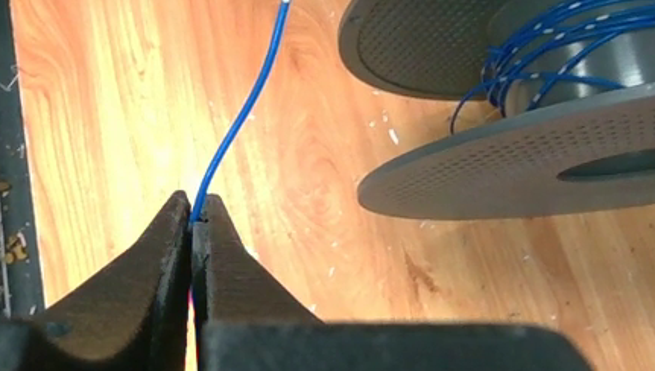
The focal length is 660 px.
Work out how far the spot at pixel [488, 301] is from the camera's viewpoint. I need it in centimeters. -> 34.2 cm
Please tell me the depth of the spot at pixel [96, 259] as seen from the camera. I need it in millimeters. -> 360 mm
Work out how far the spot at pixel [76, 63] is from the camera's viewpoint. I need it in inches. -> 15.1 in
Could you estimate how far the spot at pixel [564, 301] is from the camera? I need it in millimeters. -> 340 mm
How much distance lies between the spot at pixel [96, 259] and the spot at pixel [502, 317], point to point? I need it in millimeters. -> 215 mm
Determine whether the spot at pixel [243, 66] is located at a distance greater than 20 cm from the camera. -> Yes
